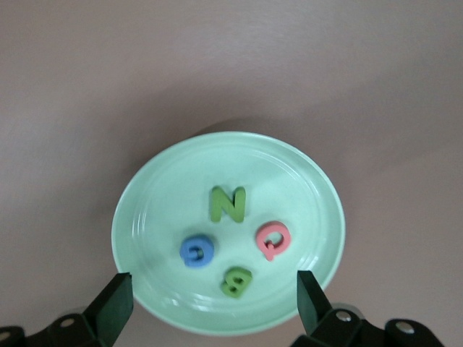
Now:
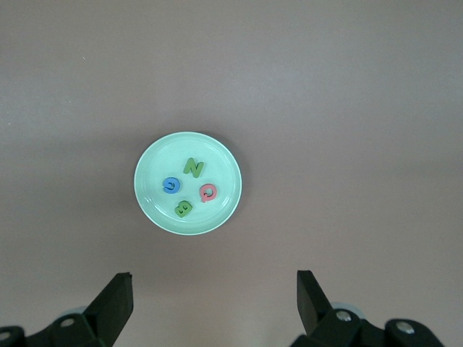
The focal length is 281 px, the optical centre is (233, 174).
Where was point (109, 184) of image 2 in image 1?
[85, 284]
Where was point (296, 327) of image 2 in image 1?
out of view
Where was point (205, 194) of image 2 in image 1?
[268, 245]
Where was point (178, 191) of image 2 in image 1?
[213, 256]
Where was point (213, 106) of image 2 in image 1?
[222, 59]
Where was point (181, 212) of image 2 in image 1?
[233, 289]
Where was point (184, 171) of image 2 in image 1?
[212, 218]
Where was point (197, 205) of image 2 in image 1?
[260, 267]
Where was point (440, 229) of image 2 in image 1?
out of view
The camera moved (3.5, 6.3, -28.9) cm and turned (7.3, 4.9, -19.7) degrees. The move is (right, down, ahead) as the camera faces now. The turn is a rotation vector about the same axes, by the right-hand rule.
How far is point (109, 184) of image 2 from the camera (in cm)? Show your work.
Match in image 1: (85, 284)
Lens distortion: small
Corrected for the turn = (85, 284) rotated by (-7.3, -4.9, 19.7) degrees = (6, 266)
Disparity in x = 6 - 109 = -103 px
Pixels from centre = 6 - 233 = -227 px
Depth = (focal length · move right - pixels from centre · move ahead) / disparity = (281 · 3.5 - (-227) · (-28.9)) / (-103) = (983.5 - 6560.3) / (-103) = -5576.8 / (-103) = 54.1 cm
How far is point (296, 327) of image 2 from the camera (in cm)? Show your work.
Match in image 1: out of view, so can't triangulate
Estimated depth ≈ 62.5 cm
